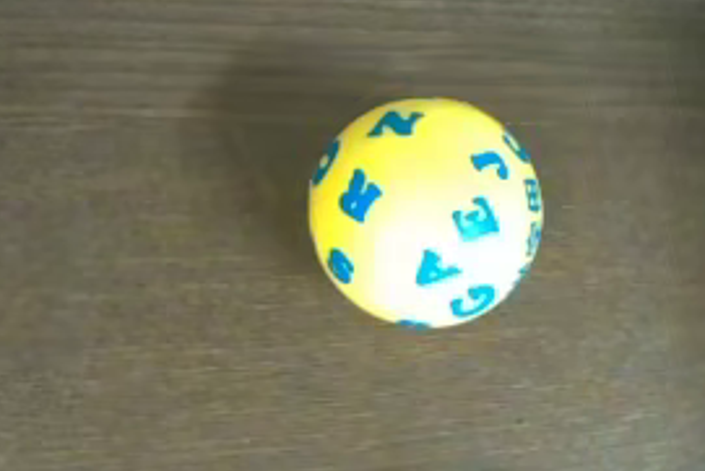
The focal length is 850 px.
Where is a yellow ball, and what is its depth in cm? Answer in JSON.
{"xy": [425, 180], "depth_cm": 21.6}
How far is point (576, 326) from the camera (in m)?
0.283
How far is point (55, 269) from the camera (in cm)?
26.4
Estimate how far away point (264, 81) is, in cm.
28.1
